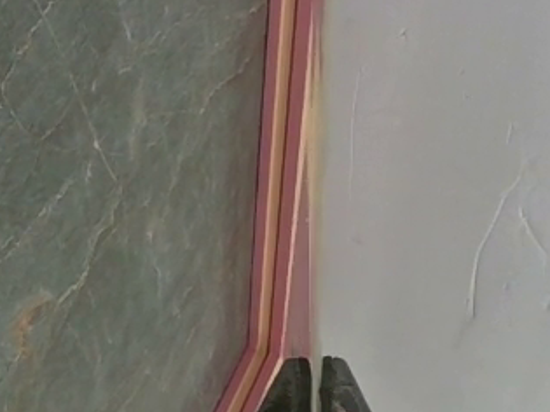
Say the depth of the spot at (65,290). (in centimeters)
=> I'd estimate 21.6 cm.
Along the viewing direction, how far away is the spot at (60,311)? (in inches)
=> 8.5 in, roughly.
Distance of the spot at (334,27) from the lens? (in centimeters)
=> The spot at (334,27) sits about 45.2 cm away.
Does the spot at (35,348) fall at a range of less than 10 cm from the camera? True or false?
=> false
